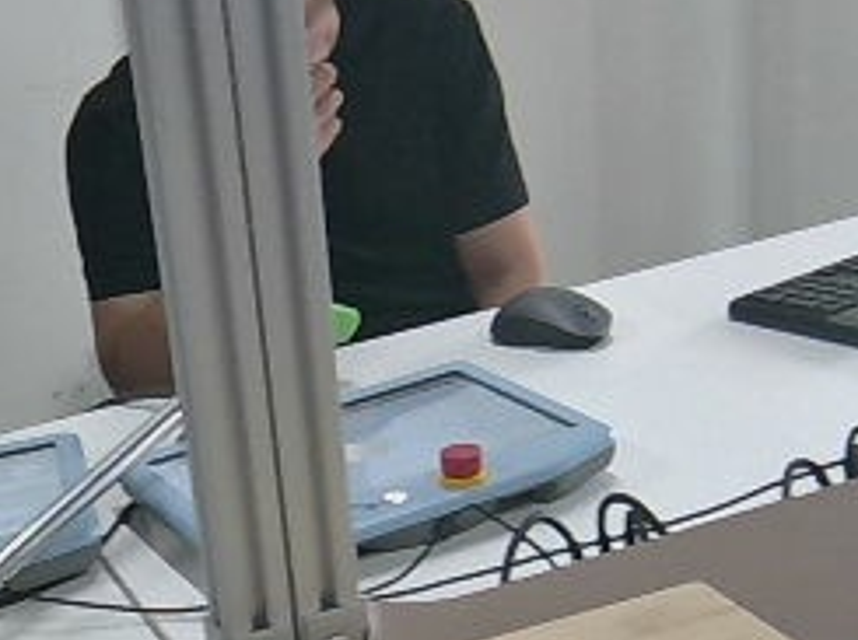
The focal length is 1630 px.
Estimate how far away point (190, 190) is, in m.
0.61
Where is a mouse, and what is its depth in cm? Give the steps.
Pixel: (548, 316)
Opposite edges: (495, 318), (611, 318)
Apparent span = 611 - 495 = 116 px
Real span ≈ 9.6 cm
Depth = focal length · real span / apparent span = 1630 · 9.6 / 116 = 134.9 cm
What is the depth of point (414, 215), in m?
1.67
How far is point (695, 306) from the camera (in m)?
1.42
